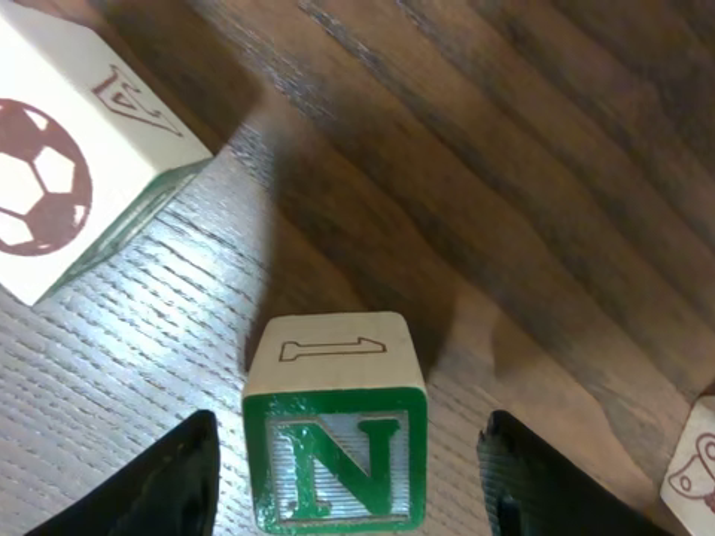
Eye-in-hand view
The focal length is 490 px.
What depth would a depth sensor at the camera report for point column 127, row 408? Answer in meters. Number only.
Answer:
0.110
How far does the camera sit from point column 443, row 61? Answer in meters. Number only.
Answer:
0.089
Quick check: how far is point column 431, row 170 from point column 496, row 384? Answer in meters. Number only.
Answer:
0.051
Where along the depth axis is point column 11, row 210, counting from the camera? Answer in meters. Number only.
Answer:
0.065
Which of these is closer to the viewer: point column 204, row 262 or point column 532, row 450?
Answer:
point column 532, row 450
What depth does the camera see point column 431, row 170 at? Answer in meters. Number only.
Answer:
0.095
